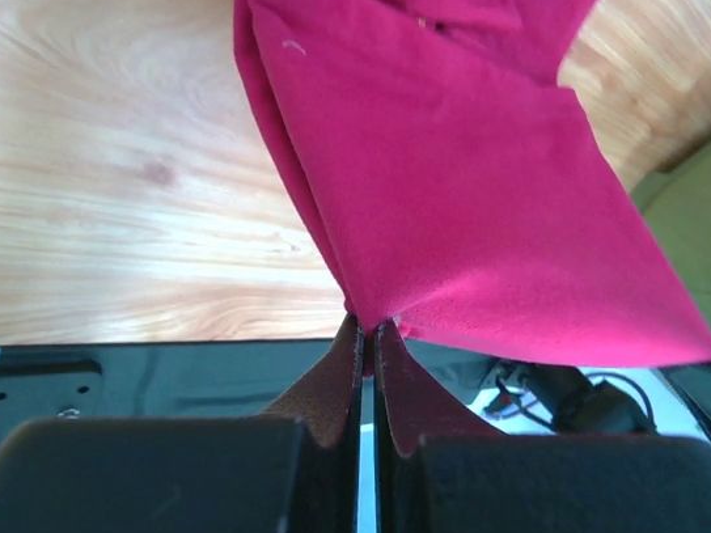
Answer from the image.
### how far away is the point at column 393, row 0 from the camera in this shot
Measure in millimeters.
About 244 mm.

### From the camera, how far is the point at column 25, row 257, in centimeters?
About 24.9 cm.

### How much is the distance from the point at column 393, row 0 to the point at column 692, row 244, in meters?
About 0.364 m.

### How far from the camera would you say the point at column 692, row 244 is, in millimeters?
About 443 mm.

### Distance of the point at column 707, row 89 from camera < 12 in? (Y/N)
N.

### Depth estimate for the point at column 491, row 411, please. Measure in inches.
About 26.3 in.

